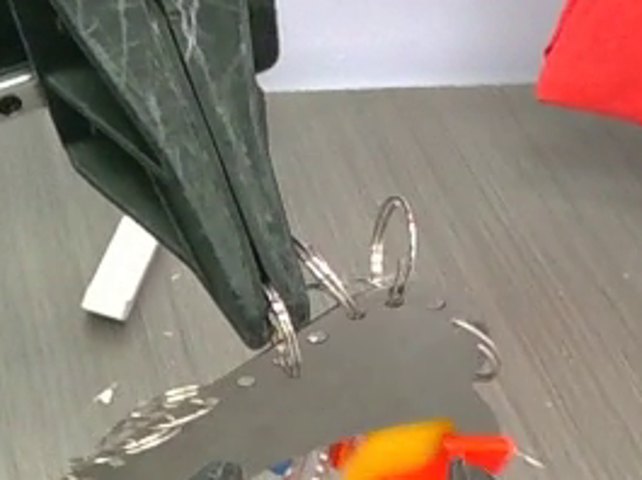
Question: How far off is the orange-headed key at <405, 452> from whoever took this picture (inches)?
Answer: About 8.1 in from the camera.

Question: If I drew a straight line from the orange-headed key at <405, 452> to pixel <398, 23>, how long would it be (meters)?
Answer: I'd say 0.794 m.

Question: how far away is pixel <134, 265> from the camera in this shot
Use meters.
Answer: It's roughly 0.690 m from the lens.

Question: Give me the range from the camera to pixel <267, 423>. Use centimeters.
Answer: Around 20.5 cm.

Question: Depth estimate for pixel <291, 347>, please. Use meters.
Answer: It's about 0.200 m away.

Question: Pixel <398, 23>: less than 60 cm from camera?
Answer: no

